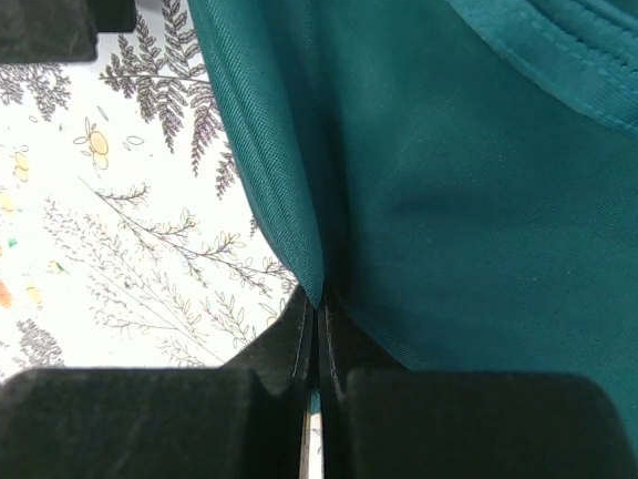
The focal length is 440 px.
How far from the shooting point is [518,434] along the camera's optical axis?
31mm

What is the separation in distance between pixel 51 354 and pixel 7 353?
0.062 metres

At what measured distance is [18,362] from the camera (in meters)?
0.312

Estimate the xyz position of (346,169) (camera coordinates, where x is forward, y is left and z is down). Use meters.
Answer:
(0.134, -0.008, -0.022)

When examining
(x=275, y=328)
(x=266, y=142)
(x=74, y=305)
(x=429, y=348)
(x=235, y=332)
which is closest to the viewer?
(x=275, y=328)

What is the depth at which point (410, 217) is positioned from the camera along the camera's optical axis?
0.130 meters

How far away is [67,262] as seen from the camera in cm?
22.8

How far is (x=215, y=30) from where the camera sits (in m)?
0.123

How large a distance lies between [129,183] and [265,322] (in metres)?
0.081

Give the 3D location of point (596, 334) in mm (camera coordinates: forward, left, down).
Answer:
(121, -78, 27)

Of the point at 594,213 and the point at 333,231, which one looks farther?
the point at 333,231

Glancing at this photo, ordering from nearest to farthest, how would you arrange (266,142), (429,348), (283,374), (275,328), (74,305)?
(283,374), (275,328), (266,142), (429,348), (74,305)

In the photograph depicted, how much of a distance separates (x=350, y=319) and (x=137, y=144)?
0.375 ft

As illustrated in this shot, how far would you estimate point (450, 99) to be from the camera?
4.37 inches

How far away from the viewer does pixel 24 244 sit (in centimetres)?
24.1

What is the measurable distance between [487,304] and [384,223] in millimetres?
40

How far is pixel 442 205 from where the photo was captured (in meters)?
0.124

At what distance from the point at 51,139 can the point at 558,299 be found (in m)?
0.209

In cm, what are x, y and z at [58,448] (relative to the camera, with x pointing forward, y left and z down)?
(3.1, 1.9, 1.5)

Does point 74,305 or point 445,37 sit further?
point 74,305

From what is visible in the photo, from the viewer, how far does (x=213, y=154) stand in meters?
0.154

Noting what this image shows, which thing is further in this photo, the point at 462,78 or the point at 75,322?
the point at 75,322
